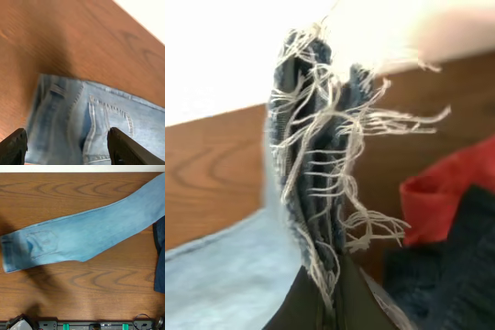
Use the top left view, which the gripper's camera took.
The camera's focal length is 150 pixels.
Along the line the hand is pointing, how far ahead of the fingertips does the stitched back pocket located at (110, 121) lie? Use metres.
Looks like 0.22m.
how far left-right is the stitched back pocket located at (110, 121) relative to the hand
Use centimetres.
Something like 11cm to the right.
